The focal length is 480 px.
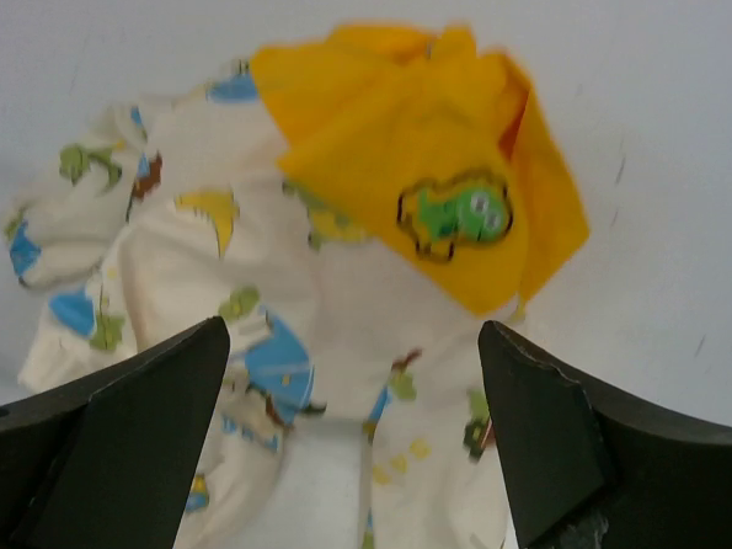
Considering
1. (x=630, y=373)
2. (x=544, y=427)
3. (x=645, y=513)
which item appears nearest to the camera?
(x=645, y=513)

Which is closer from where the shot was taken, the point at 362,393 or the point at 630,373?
the point at 362,393

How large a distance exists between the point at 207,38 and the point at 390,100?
0.221 meters

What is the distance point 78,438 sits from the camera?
0.249 feet

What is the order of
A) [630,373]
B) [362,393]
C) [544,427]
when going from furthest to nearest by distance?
[630,373] > [362,393] > [544,427]

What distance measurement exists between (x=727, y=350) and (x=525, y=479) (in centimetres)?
30.1

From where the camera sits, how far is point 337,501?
34.0 cm

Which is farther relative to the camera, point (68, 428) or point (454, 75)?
point (454, 75)

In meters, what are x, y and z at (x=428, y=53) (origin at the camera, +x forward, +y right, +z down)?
(0.290, 0.038, -0.133)

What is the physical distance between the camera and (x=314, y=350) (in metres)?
0.281

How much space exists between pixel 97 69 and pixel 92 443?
0.438m

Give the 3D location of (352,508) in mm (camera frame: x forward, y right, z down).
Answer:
(338, -10, 166)

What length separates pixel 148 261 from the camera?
0.873ft

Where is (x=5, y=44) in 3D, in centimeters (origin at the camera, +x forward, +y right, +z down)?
(43.5, -32.4, -20.6)

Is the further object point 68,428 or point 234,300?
point 234,300

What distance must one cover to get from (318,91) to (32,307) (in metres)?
0.295

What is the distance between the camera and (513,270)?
272 mm

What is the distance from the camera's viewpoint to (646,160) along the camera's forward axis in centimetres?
34.6

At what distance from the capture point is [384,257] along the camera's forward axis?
0.283 m

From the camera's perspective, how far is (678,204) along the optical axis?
33.8 cm

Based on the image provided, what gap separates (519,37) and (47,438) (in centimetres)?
40.2

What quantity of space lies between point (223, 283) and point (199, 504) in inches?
6.16

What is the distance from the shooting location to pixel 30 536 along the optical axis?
0.225 ft
